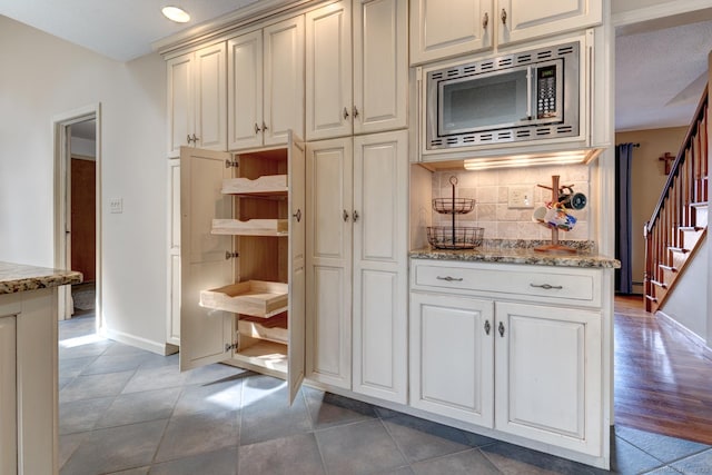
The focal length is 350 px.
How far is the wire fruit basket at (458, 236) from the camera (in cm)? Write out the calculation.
Edges: (426, 237), (483, 237)
Real size ≈ 34.4 cm
Size in pixels = 483 − 426 = 57 px
Distance from the camera = focal length × real size ÷ size in pixels = 350 × 34.4 ÷ 57 = 211.2 cm
